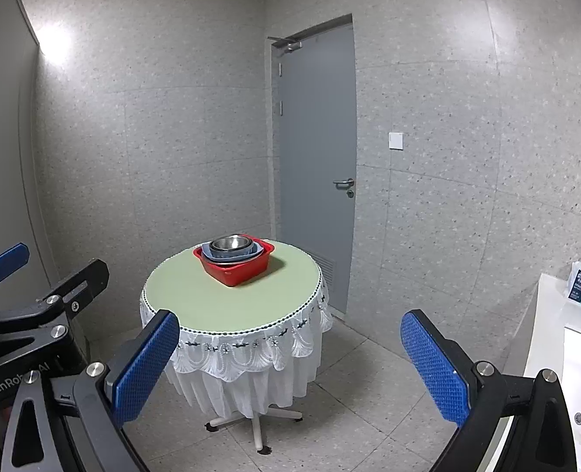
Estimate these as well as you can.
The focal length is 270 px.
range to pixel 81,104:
114 centimetres
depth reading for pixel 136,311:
178 centimetres
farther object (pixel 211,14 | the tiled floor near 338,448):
pixel 211,14
